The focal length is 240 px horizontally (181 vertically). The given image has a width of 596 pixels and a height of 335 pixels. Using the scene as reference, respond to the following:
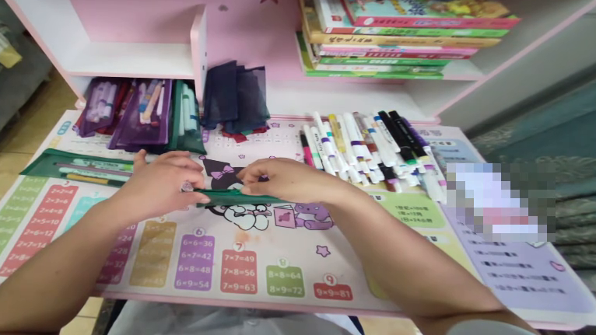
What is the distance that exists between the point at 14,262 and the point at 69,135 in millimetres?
281

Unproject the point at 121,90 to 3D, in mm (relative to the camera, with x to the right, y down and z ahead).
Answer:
(-342, -207, 389)

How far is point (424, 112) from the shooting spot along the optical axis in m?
0.647

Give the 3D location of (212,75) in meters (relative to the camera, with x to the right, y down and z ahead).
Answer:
(-0.183, -0.279, 0.502)

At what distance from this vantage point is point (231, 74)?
46.8cm

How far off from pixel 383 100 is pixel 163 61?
1.654 feet

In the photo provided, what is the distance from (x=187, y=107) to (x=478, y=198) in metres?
0.524

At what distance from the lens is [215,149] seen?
0.426 meters

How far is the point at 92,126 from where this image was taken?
340 millimetres

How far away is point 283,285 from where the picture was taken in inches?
13.31

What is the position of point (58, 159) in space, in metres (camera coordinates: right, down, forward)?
(-0.401, -0.015, 0.306)

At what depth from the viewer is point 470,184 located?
1.698 ft

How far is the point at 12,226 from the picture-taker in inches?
9.38

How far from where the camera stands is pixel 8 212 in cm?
24.2

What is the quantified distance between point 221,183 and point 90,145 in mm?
268

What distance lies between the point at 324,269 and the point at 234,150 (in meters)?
0.273

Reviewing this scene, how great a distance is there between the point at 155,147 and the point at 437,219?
47.0 centimetres

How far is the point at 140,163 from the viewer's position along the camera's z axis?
0.884ft
